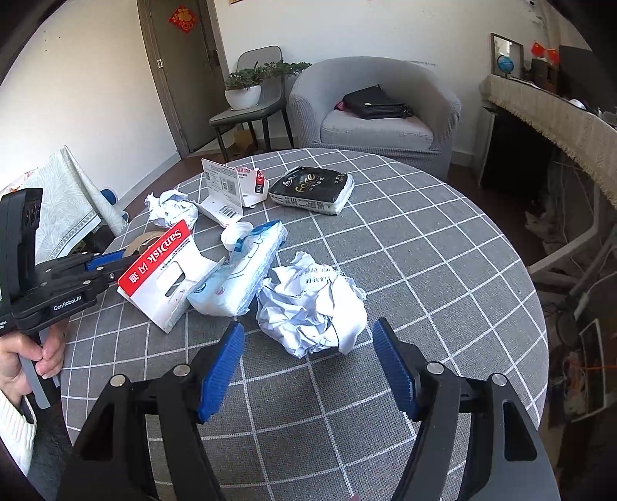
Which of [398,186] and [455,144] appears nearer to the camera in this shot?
[398,186]

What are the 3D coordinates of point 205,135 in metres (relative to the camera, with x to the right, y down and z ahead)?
(-1.138, -1.380, 2.194)

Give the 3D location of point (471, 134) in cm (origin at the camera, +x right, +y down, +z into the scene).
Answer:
(105.0, -80.7, 109.5)

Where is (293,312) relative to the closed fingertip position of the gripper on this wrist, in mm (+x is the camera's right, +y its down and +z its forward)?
(-8, -10, -12)

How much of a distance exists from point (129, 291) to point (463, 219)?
296 millimetres

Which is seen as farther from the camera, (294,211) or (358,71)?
(358,71)

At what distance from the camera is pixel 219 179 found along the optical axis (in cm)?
22.9

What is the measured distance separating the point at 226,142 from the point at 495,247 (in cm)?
246.7

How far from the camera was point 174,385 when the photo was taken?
62mm

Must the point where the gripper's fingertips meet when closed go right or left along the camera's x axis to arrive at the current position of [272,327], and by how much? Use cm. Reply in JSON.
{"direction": "left", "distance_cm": 1.9}

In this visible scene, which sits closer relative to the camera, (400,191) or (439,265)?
(439,265)

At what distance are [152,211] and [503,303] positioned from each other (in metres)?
0.312

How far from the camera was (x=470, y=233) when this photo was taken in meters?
0.180

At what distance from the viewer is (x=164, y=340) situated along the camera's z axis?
5.86 inches

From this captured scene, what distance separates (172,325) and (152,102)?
2.428m

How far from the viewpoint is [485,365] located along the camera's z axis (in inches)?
4.14

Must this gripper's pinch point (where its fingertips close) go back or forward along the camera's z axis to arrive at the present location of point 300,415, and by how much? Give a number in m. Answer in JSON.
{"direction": "back", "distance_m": 0.020}

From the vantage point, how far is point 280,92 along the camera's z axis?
3.932 ft

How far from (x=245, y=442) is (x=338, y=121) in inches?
42.31

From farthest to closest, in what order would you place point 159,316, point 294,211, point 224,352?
point 294,211, point 159,316, point 224,352

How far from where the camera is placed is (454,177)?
119.0 centimetres

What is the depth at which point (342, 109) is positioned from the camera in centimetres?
107.0

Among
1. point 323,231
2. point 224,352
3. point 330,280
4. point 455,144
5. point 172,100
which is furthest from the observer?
point 172,100

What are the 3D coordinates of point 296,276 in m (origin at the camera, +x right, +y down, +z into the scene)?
(-0.006, 0.009, 0.133)

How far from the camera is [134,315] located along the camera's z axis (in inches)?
6.57

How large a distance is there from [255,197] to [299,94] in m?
0.763

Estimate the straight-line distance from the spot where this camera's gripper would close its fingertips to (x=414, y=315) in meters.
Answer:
0.069
